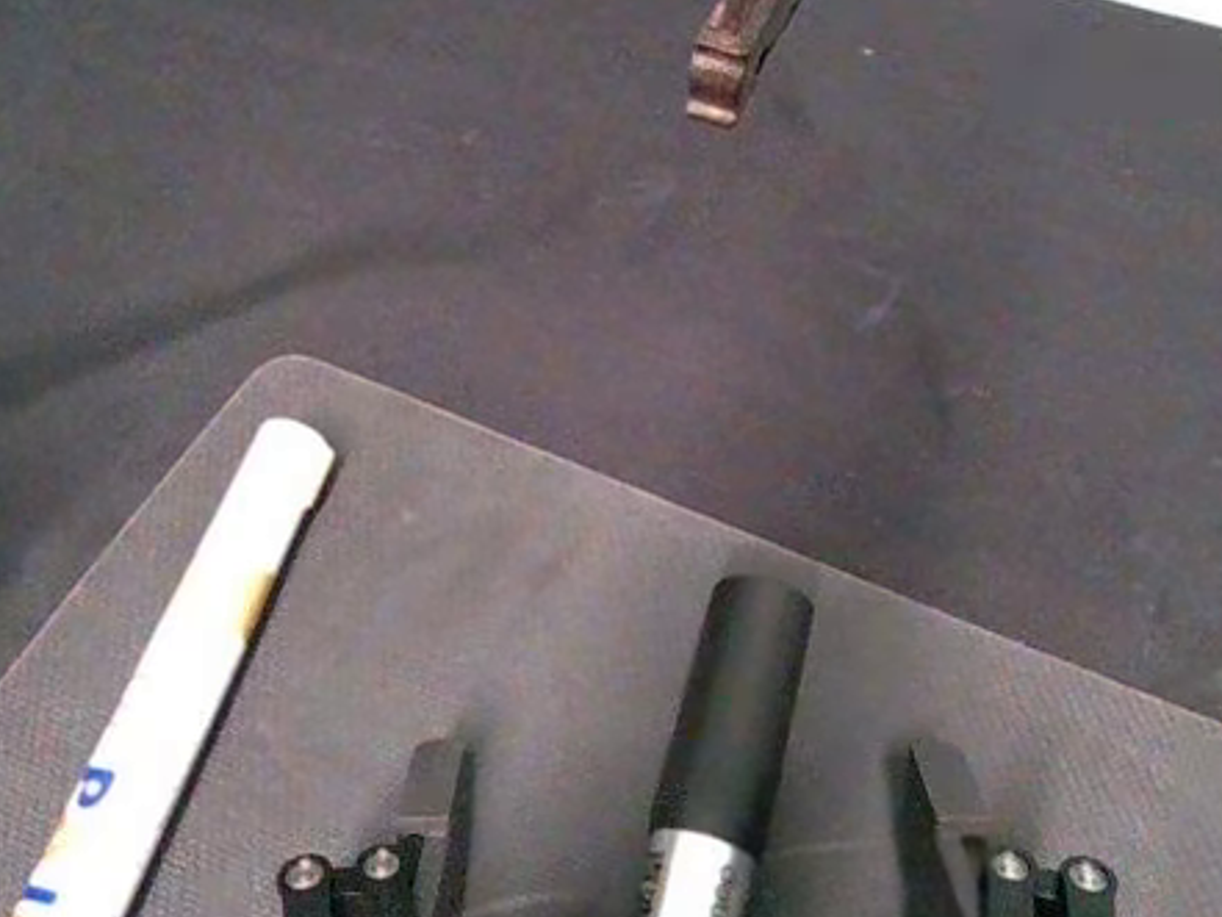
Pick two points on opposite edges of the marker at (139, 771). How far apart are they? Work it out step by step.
Real span ≈ 1.6 cm
Endpoints: (94, 749), (178, 791)
Span in the image = √((178 − 94)² + (791 − 749)²) = 94 px
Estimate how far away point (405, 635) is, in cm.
20.2
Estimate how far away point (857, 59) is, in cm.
29.9
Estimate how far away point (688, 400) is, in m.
0.23
